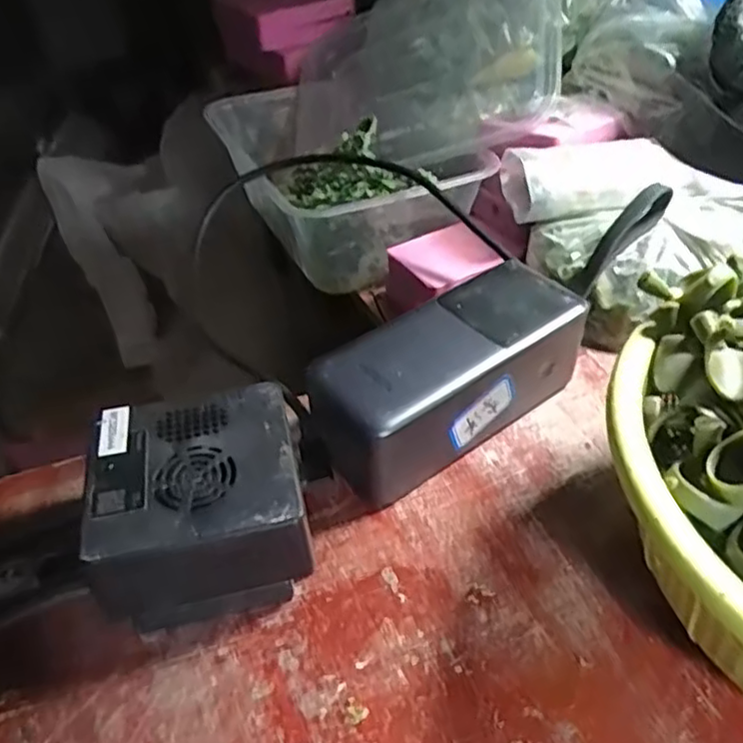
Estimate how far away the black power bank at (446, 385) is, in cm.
31.1
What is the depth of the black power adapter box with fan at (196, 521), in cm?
26.6
